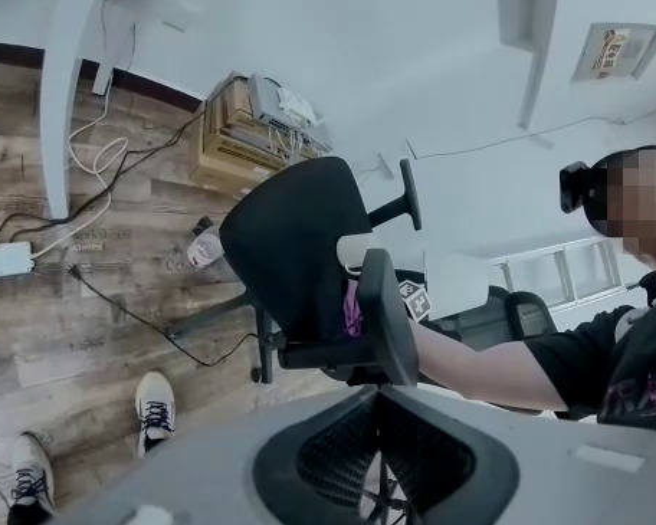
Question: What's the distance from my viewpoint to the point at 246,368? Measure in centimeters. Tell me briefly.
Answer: From the viewpoint of this photo, the point at 246,368 is 76.9cm away.

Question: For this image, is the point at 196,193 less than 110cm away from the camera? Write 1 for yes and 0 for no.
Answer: 1

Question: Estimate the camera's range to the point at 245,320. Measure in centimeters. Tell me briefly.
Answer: From where the picture was taken, the point at 245,320 is about 83.2cm away.

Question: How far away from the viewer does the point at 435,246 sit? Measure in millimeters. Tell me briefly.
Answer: Looking through the camera, the point at 435,246 is about 1378mm away.

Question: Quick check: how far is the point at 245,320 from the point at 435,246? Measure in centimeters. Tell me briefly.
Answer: Going straight from the point at 245,320 to the point at 435,246 covers 123.7cm.

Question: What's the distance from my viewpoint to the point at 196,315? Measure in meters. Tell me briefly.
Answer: The camera is separated from the point at 196,315 by 0.681m.

